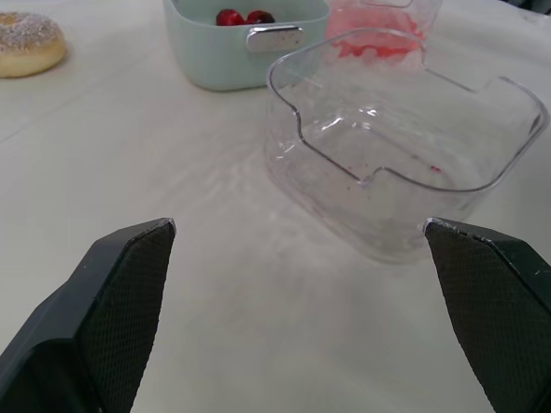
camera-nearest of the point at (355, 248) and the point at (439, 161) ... point at (355, 248)
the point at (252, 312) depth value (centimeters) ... 19
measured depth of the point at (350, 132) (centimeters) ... 31
